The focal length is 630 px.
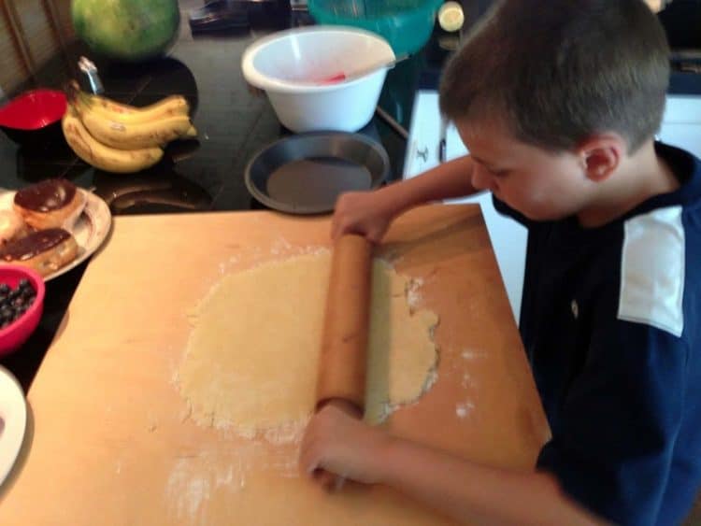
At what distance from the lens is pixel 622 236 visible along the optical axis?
2.12 feet

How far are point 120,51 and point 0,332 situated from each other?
34.5 inches

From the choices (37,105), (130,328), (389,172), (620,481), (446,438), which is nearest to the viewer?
(620,481)

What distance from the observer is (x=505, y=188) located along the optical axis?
0.69 metres

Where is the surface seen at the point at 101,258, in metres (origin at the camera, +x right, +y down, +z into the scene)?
(-0.40, -0.01, 1.02)

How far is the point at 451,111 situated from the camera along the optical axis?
66 cm

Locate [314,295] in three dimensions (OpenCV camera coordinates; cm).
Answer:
(-5, 5, 92)

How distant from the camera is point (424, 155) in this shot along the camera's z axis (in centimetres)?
144

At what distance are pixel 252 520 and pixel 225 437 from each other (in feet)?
0.37

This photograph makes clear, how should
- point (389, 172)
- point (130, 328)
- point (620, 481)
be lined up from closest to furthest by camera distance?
point (620, 481), point (130, 328), point (389, 172)

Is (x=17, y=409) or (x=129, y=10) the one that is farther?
(x=129, y=10)

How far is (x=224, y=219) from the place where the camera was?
1.07 m

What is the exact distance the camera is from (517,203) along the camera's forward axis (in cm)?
70

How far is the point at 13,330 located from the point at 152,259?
0.77 feet

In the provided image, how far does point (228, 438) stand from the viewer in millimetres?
744

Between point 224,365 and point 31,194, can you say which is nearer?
point 224,365

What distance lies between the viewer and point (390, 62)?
3.86 feet

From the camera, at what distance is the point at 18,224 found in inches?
40.1

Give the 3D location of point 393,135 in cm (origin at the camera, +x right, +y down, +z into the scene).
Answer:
(9, -25, 124)

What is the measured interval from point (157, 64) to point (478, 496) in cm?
132

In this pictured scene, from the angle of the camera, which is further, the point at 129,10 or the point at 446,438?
the point at 129,10

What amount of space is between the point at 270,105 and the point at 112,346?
69 cm

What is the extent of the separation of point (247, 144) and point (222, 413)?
65 cm
